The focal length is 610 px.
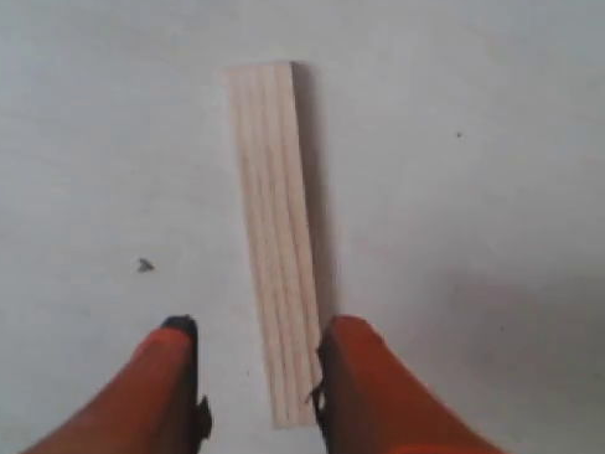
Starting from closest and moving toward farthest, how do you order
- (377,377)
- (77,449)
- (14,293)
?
(77,449), (377,377), (14,293)

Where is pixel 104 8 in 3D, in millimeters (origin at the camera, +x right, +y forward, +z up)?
(-51, 154, 57)

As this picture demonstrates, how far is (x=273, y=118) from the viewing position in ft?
0.54

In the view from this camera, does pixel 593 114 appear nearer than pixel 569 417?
Yes

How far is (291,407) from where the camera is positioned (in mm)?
192

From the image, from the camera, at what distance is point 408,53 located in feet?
0.52

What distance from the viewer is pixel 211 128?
164mm

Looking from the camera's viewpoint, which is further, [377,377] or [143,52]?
[143,52]

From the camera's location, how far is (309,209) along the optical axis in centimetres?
17.3

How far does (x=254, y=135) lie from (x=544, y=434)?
128mm

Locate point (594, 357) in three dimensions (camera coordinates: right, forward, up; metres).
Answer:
(0.086, 0.189, -0.038)

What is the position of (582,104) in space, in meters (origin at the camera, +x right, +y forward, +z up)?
(0.073, 0.165, 0.032)

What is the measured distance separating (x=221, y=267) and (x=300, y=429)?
5.9 centimetres

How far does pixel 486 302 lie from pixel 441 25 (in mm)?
79

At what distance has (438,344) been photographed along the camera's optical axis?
0.19 metres

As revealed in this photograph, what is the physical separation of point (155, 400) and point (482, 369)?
0.425ft

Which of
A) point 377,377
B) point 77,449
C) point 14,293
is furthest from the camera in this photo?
point 14,293

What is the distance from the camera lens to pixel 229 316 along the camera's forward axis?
0.18 m

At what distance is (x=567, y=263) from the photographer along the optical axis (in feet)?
0.59

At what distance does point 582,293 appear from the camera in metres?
0.18

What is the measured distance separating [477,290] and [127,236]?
10.2cm

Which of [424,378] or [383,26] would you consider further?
[424,378]
